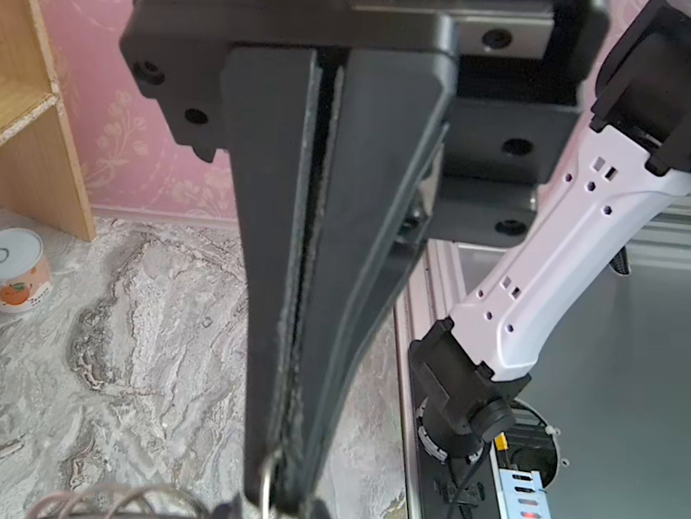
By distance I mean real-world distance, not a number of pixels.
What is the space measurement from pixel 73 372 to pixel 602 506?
0.544 m

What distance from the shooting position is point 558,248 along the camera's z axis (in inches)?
17.17

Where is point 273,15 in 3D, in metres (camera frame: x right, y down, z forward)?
(-0.015, -0.047, 0.109)

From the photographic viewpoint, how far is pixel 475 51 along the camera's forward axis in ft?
0.397

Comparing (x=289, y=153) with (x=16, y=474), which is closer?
(x=289, y=153)

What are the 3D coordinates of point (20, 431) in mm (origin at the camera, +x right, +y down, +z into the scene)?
(-331, 162, 535)

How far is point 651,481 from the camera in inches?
23.78

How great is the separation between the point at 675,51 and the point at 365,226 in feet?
1.138

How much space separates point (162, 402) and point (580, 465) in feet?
1.393

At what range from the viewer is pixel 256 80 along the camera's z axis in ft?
0.345

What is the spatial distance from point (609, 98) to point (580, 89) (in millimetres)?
306

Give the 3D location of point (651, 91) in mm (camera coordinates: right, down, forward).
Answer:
(192, -103, 377)

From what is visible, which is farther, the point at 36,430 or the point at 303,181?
the point at 36,430

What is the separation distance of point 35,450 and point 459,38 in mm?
568

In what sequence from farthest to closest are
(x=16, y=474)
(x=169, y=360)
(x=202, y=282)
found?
(x=202, y=282), (x=169, y=360), (x=16, y=474)

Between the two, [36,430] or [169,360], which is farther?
[169,360]

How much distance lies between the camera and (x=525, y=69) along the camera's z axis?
0.124 m

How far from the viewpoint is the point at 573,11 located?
116 millimetres

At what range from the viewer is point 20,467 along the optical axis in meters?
0.513

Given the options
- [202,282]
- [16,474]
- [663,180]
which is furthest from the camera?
[202,282]

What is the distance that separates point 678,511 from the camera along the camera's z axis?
588 millimetres

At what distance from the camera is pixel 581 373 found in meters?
0.676
